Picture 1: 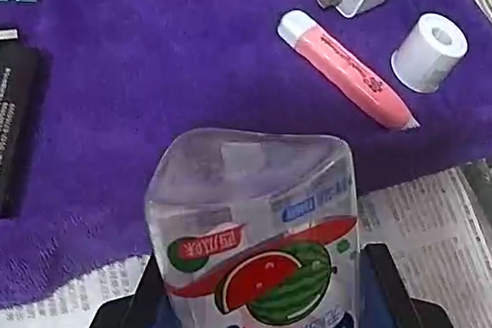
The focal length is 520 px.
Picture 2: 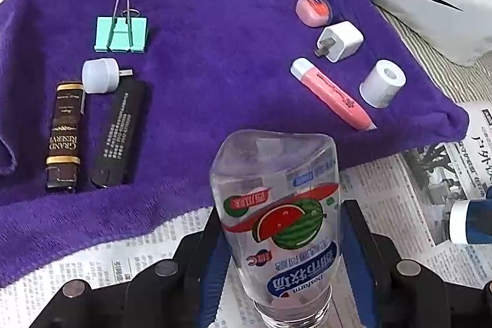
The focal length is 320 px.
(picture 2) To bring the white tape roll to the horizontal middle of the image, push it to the left.
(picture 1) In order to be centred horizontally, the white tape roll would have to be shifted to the left.
